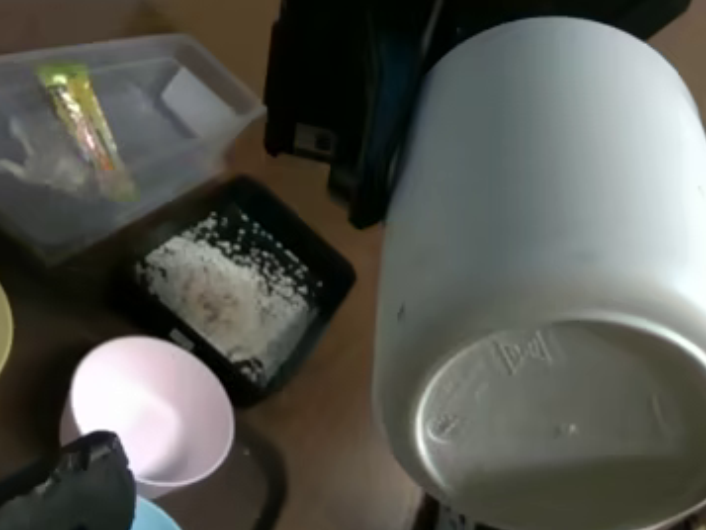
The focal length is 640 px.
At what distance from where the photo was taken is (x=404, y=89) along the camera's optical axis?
146 mm

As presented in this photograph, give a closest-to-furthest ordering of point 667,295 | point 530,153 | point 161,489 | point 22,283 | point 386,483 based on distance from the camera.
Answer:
point 667,295 → point 530,153 → point 161,489 → point 22,283 → point 386,483

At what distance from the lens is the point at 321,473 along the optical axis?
601 millimetres

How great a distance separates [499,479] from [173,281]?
577 millimetres

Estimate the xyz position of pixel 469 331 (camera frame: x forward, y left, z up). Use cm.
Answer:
(8.4, -1.5, -0.9)

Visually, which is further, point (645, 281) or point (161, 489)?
point (161, 489)

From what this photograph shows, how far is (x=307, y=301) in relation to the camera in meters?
0.76

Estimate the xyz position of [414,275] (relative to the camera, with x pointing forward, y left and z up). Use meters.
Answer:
(0.097, -0.009, -0.002)

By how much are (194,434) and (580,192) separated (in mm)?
480

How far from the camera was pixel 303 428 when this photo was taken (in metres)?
0.62

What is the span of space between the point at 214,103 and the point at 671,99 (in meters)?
0.74

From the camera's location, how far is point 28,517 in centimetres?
8.0

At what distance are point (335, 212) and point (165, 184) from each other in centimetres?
30.1

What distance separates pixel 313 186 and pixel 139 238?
0.37m

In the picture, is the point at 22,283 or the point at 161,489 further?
the point at 22,283

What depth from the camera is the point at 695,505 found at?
93 millimetres

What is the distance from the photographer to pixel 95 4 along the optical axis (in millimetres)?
918

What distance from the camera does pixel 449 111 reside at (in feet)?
0.41

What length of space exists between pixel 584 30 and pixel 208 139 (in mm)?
666

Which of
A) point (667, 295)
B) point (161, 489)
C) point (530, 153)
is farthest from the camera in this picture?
point (161, 489)

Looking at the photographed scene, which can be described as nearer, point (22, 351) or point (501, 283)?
point (501, 283)

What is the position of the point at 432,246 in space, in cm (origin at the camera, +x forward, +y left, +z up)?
(9.8, -1.2, 0.3)

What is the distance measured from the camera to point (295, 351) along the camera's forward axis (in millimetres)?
680
